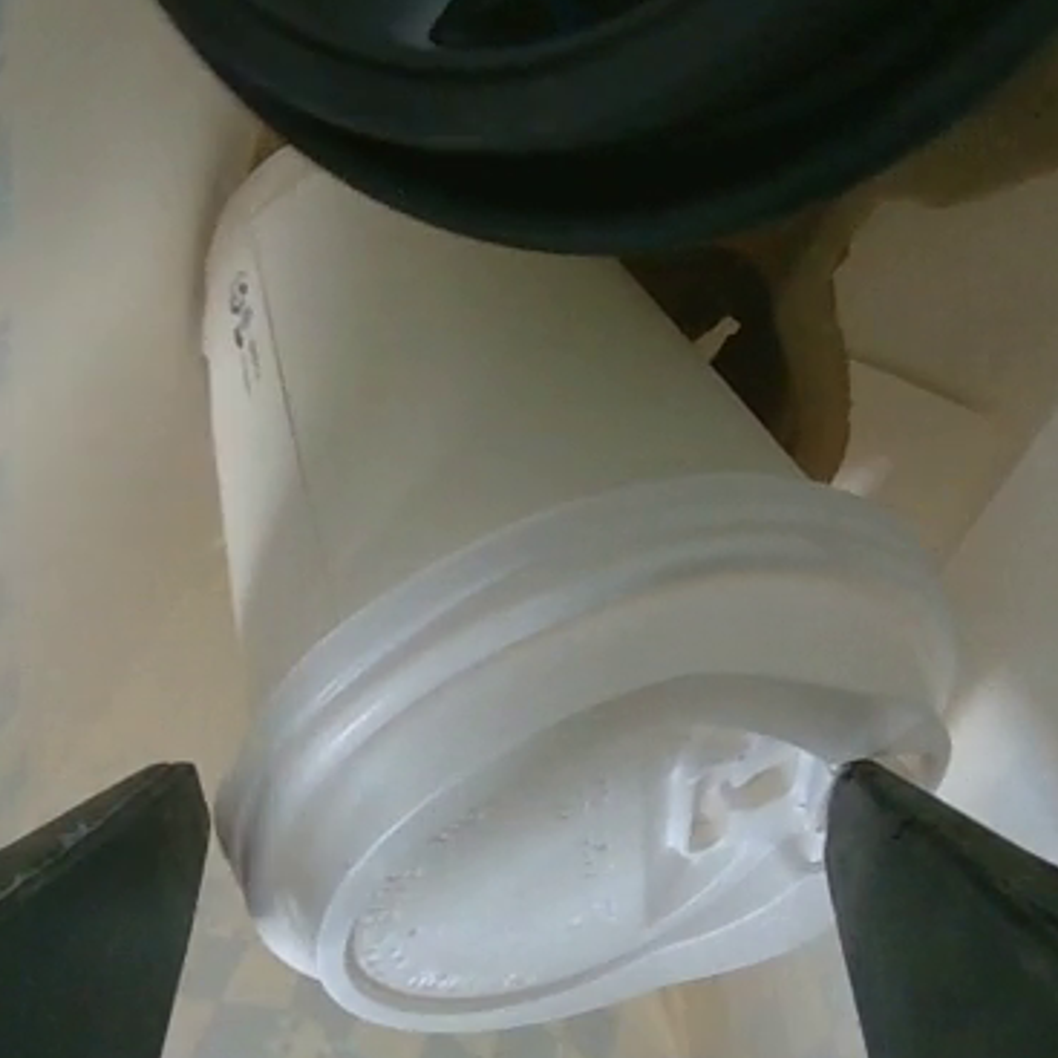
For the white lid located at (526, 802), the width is 3 in.
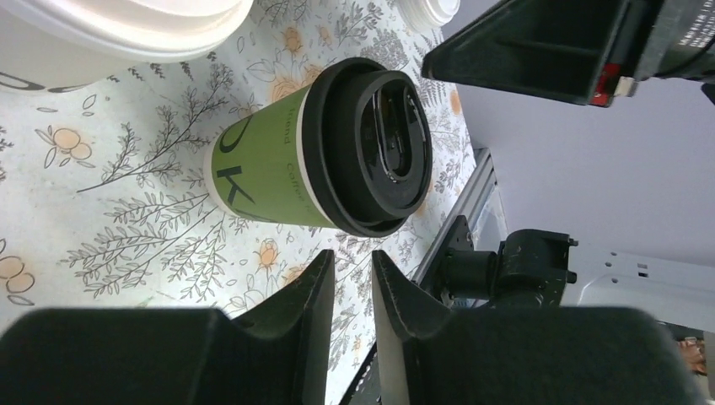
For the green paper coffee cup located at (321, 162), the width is 3 in.
